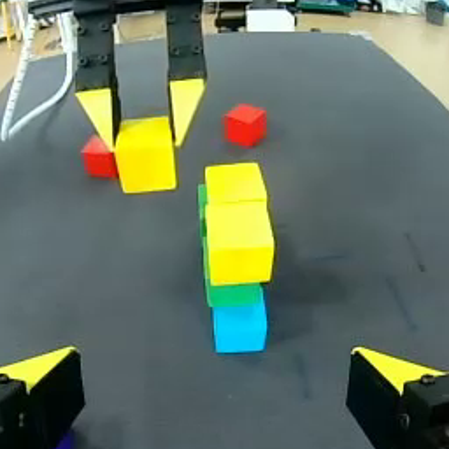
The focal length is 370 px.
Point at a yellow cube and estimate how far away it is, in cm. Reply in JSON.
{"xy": [144, 148], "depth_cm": 19.0}
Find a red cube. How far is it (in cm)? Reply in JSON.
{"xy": [246, 123], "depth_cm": 35.4}
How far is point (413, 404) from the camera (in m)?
0.064
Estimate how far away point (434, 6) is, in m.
3.244
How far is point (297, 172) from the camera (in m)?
0.339
